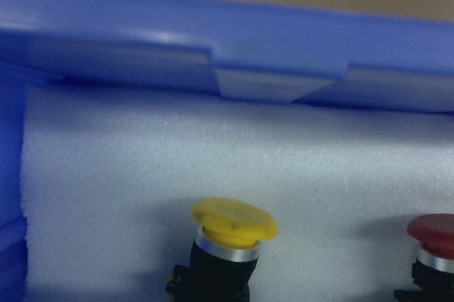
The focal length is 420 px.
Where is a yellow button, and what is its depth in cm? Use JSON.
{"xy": [231, 223], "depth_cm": 17.8}
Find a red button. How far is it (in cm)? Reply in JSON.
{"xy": [448, 235], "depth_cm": 17.6}
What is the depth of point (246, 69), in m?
0.10
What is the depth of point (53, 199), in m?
0.21
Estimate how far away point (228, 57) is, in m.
0.09
